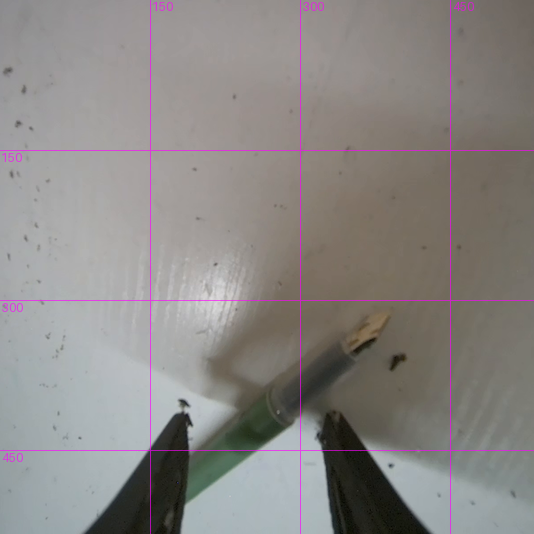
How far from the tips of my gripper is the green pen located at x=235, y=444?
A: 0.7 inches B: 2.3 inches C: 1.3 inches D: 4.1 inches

A

